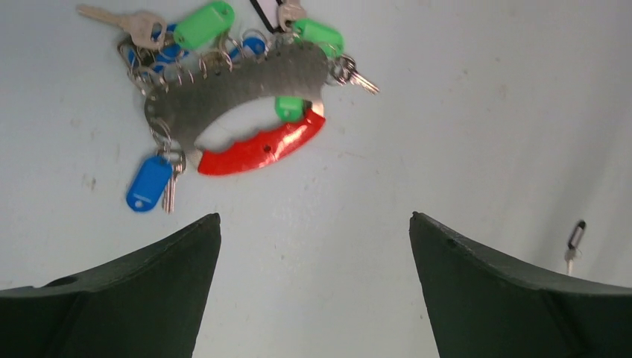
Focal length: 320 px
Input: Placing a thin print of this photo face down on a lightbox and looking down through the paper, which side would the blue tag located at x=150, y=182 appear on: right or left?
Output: right
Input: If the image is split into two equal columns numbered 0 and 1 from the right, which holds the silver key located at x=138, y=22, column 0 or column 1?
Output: column 1
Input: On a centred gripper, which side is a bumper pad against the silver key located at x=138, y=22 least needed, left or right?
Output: right
